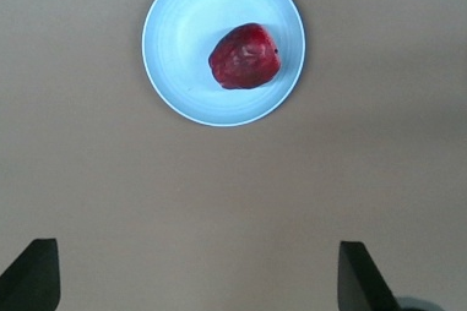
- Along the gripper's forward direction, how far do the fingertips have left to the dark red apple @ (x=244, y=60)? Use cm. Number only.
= 39.0
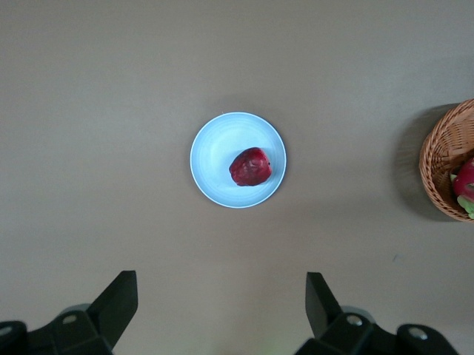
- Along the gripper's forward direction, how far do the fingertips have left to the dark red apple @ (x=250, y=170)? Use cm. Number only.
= 40.4
